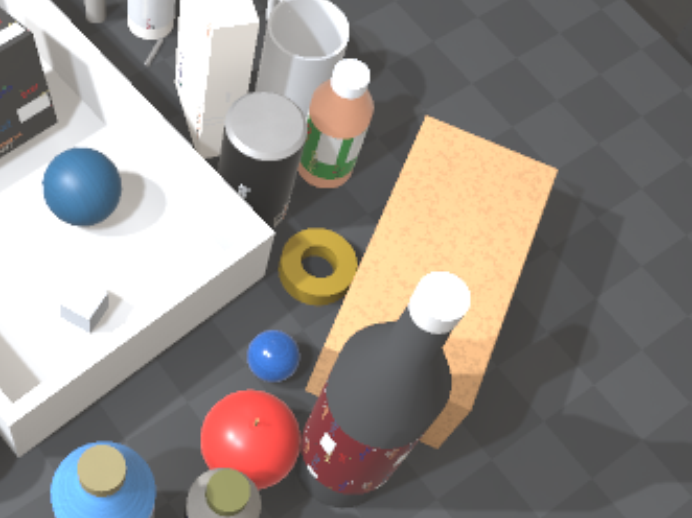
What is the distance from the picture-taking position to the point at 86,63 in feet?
2.93

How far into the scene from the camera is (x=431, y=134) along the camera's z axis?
0.89 m

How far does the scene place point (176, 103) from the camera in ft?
3.18

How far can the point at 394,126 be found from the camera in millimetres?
1003

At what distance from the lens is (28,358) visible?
0.82m

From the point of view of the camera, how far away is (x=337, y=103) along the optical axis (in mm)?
866

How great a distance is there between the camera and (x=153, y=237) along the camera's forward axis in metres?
0.89

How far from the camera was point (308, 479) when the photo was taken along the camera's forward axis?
79.4 cm

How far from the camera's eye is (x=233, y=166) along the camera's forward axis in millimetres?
838
